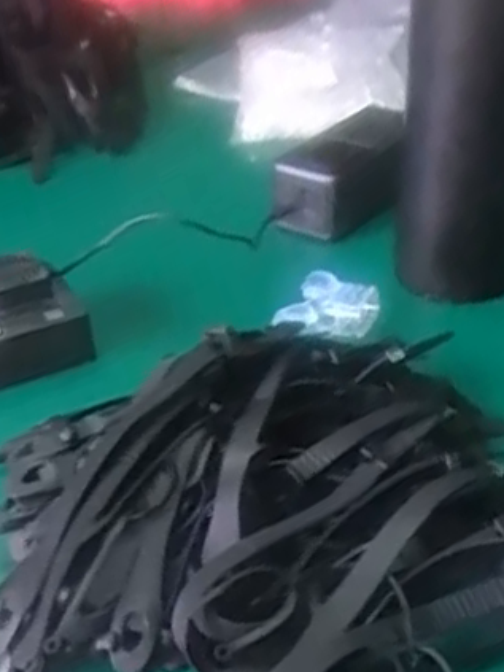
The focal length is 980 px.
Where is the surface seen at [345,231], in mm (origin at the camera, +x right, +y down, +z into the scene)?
(64, -72, 676)

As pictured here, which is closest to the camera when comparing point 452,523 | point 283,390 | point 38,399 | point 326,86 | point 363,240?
point 452,523

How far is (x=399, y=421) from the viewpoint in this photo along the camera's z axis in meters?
0.453

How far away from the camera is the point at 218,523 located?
0.402m

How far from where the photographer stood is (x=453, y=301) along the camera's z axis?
60.8 centimetres

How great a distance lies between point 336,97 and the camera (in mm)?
823

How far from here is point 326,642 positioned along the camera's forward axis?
36.3 cm

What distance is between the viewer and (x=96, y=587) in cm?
38.3

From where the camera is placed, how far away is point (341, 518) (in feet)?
1.349

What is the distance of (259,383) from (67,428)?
9.1 centimetres

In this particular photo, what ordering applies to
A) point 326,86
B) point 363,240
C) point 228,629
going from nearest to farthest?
point 228,629 → point 363,240 → point 326,86

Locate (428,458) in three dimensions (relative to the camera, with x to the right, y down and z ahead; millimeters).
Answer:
(79, 55, 438)

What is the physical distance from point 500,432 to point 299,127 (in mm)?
408

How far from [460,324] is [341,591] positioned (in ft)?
0.793

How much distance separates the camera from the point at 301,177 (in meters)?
0.669

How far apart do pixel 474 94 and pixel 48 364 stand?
0.919 feet

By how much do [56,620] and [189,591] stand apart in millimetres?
52

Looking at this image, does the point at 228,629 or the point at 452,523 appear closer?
the point at 228,629

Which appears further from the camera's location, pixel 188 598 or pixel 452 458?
pixel 452 458

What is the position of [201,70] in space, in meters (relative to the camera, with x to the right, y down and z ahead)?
(-0.049, -0.253, 0.943)

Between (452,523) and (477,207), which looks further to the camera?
(477,207)

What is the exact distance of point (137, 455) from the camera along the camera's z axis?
0.410m
